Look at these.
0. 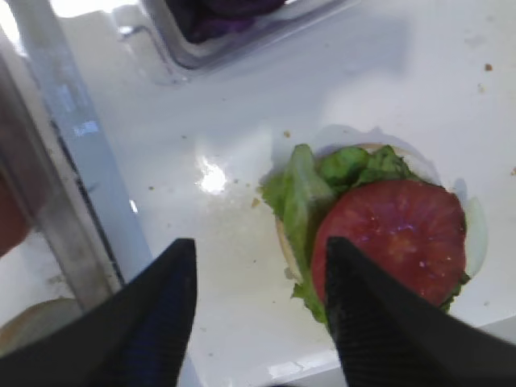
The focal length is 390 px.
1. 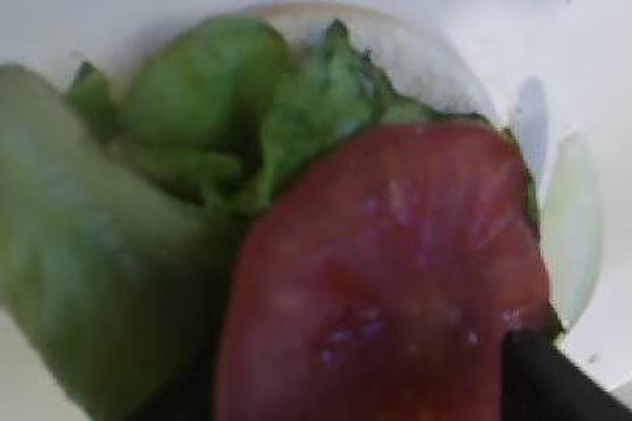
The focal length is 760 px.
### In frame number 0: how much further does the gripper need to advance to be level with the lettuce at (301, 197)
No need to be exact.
The gripper's remaining advance to be level with the lettuce at (301, 197) is 5cm.

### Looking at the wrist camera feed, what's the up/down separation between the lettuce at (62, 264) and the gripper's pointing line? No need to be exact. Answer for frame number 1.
To bring the jaws onto the lettuce at (62, 264) vertically in the wrist view, the gripper should travel 3cm up.

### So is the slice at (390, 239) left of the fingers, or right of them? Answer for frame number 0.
Horizontally, the slice at (390, 239) is offset from the gripper to the right.

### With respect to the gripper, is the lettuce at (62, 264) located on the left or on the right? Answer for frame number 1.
To center on the lettuce at (62, 264), the arm must translate left.

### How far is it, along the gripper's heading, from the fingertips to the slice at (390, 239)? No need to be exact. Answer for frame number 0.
Projected onto the approach axis, the distance from the fingertips to the slice at (390, 239) comes to 5cm.

